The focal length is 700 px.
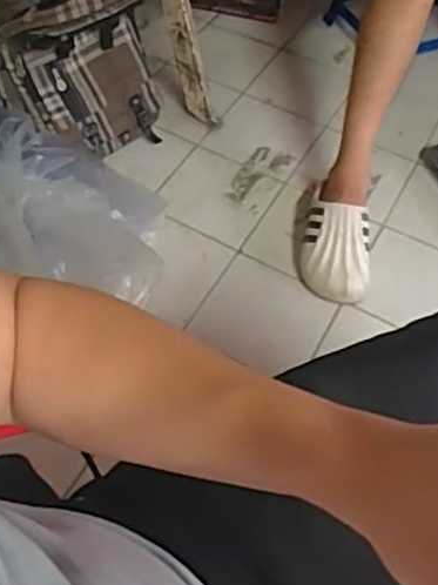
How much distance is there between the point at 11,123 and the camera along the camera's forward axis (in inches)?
41.84

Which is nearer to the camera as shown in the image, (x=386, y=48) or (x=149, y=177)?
(x=386, y=48)

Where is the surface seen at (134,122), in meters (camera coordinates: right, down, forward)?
(-0.160, -0.322, 1.284)

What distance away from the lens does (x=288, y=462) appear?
288mm

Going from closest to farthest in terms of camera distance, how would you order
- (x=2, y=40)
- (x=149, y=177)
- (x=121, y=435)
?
1. (x=121, y=435)
2. (x=2, y=40)
3. (x=149, y=177)

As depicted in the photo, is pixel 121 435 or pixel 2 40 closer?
pixel 121 435

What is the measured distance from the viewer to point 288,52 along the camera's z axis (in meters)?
1.53

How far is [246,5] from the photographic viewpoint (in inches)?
61.82

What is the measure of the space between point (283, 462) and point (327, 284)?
893 mm

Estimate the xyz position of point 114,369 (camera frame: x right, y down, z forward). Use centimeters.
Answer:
(-5.0, 3.5, 33.9)

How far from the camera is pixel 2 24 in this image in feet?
3.40

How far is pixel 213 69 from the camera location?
1469mm

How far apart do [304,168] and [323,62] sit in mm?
332

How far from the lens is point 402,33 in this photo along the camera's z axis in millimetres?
1072

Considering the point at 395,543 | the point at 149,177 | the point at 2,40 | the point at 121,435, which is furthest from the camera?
the point at 149,177

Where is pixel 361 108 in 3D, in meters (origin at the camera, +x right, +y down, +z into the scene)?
(0.230, -0.301, 1.129)

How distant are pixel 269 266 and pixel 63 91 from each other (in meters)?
0.47

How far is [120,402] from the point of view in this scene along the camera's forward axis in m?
0.34

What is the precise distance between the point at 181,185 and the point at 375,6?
44.9 centimetres

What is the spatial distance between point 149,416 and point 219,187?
997 mm

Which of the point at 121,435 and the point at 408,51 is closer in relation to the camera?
the point at 121,435

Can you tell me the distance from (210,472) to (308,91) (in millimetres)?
1245

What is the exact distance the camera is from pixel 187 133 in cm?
135.9
